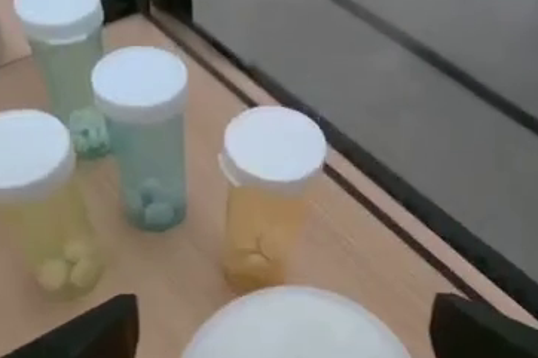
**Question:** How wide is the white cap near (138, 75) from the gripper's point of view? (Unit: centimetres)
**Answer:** 2.6 cm

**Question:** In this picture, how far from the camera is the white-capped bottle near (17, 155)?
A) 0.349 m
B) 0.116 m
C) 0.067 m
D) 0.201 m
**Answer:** B

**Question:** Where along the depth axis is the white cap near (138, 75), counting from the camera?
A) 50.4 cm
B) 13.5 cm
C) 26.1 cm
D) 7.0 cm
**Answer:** B

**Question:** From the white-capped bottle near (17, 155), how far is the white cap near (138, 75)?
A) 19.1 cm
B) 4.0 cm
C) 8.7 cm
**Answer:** B

